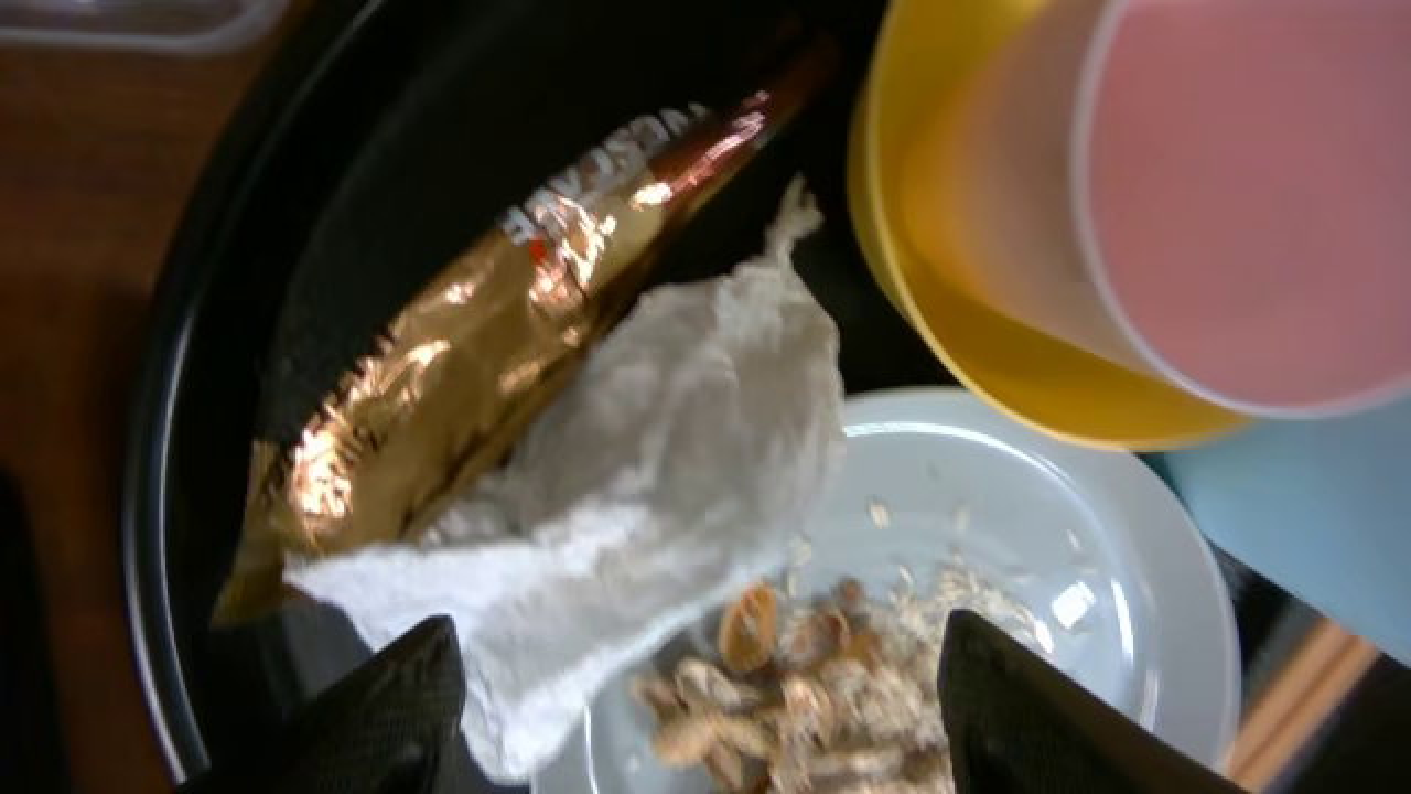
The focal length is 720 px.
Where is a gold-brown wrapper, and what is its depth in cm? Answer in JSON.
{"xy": [424, 417], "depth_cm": 15.1}
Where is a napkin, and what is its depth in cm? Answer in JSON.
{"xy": [640, 510], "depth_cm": 13.5}
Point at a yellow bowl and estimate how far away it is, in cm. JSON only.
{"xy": [1081, 398], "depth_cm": 14.3}
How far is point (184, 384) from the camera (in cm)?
14.9
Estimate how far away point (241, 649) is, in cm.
17.1
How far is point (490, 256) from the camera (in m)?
0.15
